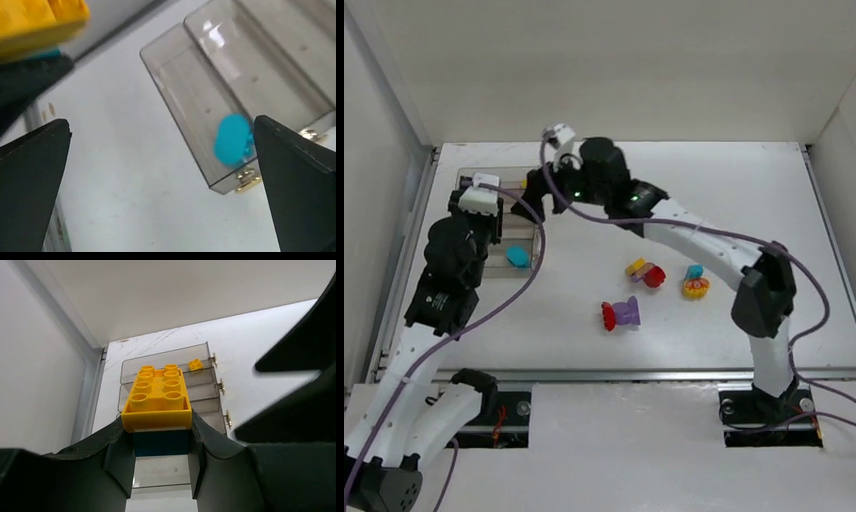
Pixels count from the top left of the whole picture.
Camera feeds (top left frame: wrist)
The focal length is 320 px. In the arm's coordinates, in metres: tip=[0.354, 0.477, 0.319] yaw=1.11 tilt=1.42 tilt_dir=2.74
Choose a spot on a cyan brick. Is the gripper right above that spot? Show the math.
Cyan brick: pixel (233, 138)
Going straight down, the gripper lands at: (253, 213)
Gap right in the image ≈ -0.008 m
Gap up in the image ≈ 0.081 m
Image right, in the arm's axes = (cos(yaw), sin(yaw)) = (cos(1.11), sin(1.11)) = (0.445, 0.896)
Image up, in the arm's axes = (-sin(yaw), cos(yaw)) = (-0.896, 0.445)
Move = gap right × image right + gap up × image up = -0.008 × (0.445, 0.896) + 0.081 × (-0.896, 0.445) = (-0.076, 0.029) m
Target = tip + move = (0.354, 0.477) + (-0.076, 0.029) = (0.278, 0.506) m
Length of the move = √((-0.076)² + 0.029²) = 0.081 m
Lined up (within 0.02 m)? 0.081 ≥ 0.02, so no
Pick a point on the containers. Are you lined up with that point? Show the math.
Containers: pixel (179, 80)
Going straight down, the gripper lands at: (253, 213)
Gap right in the image ≈ -0.086 m
Gap up in the image ≈ 0.195 m
Image right, in the arm's axes = (cos(yaw), sin(yaw)) = (cos(1.11), sin(1.11)) = (0.445, 0.896)
Image up, in the arm's axes = (-sin(yaw), cos(yaw)) = (-0.896, 0.445)
Move = gap right × image right + gap up × image up = -0.086 × (0.445, 0.896) + 0.195 × (-0.896, 0.445) = (-0.213, 0.010) m
Target = tip + move = (0.354, 0.477) + (-0.213, 0.010) = (0.141, 0.487) m
Length of the move = √((-0.213)² + 0.010²) = 0.213 m
Lined up (within 0.02 m)? 0.213 ≥ 0.02, so no
